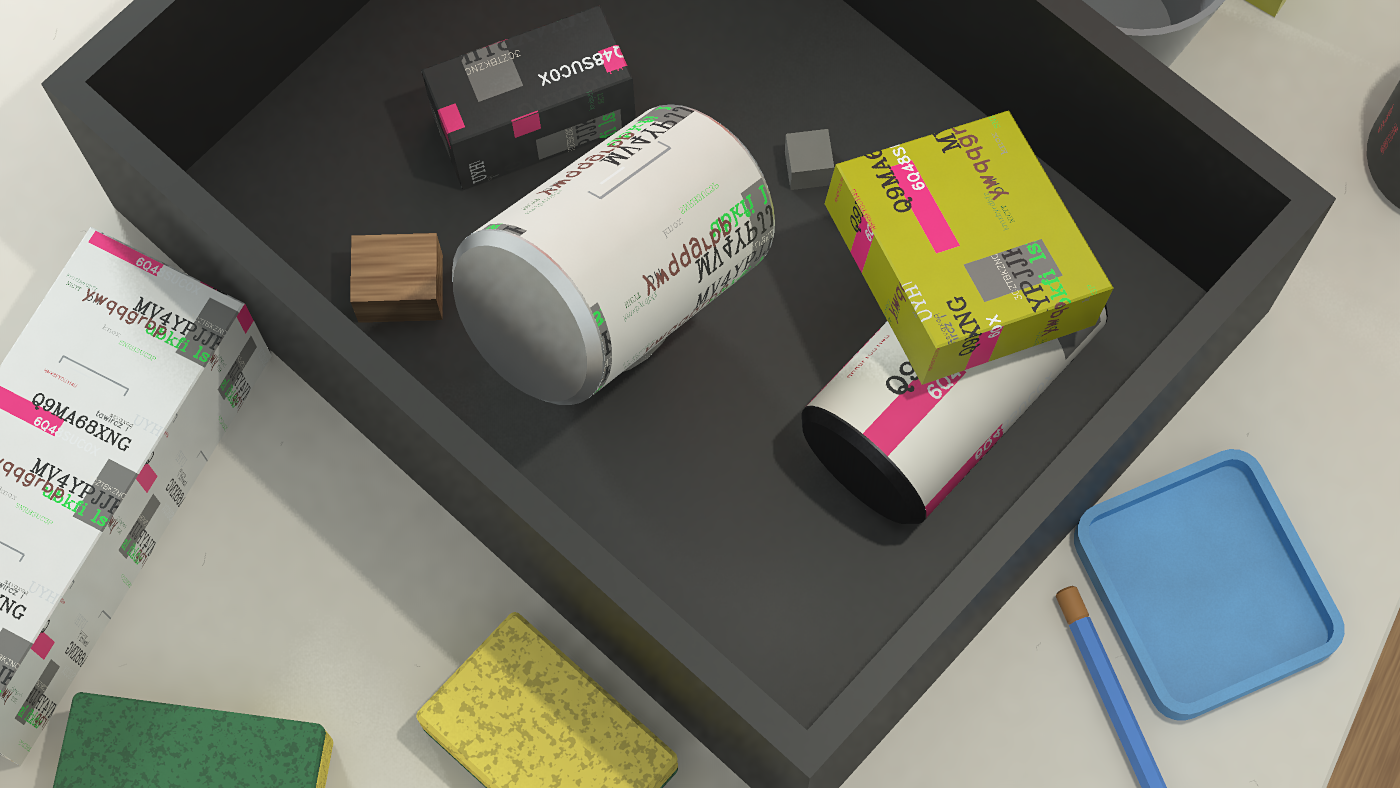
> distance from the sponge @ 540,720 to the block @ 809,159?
26.7 centimetres
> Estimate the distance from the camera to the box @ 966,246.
92.9 centimetres
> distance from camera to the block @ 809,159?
103.4 centimetres
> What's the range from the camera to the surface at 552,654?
96.0 centimetres
